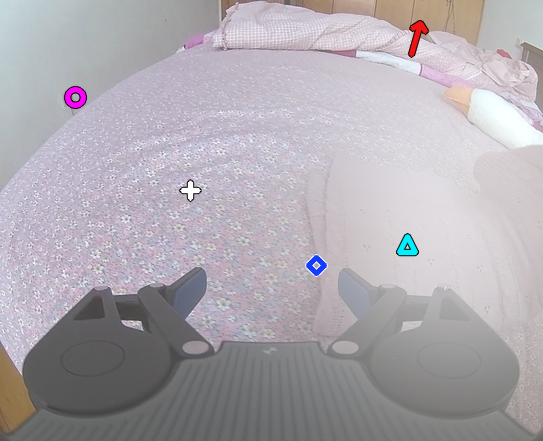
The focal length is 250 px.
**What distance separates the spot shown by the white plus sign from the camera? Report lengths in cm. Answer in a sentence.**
The spot shown by the white plus sign sits 29.0cm from the camera.

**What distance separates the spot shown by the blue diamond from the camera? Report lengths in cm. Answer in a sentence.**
The camera is separated from the spot shown by the blue diamond by 23.0cm.

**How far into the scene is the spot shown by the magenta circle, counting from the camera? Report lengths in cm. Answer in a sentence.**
The scene depth at the spot shown by the magenta circle is 109.9cm.

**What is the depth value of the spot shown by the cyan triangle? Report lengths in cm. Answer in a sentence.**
Along the camera's viewing axis, the spot shown by the cyan triangle is 24.1cm out.

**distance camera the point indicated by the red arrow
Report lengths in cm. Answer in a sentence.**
The z-distance from the camera to the point indicated by the red arrow is 162.8cm.

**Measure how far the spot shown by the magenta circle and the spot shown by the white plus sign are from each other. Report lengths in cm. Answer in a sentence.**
The direct distance between the spot shown by the magenta circle and the spot shown by the white plus sign works out to 156.5cm.

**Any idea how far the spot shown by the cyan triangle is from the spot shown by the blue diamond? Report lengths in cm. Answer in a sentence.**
The direct distance between the spot shown by the cyan triangle and the spot shown by the blue diamond works out to 10.4cm.

